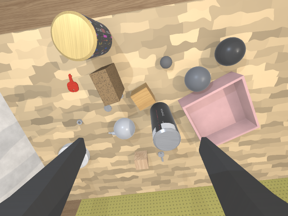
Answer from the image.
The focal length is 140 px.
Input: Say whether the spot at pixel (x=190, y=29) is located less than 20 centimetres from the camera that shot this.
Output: no
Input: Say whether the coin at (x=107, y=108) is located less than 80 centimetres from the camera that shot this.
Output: yes
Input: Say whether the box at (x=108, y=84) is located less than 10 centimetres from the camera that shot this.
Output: no
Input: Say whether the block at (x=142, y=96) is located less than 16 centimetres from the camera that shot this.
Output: no
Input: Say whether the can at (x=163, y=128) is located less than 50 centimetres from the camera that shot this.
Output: yes
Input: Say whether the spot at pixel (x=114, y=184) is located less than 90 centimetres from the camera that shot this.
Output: yes
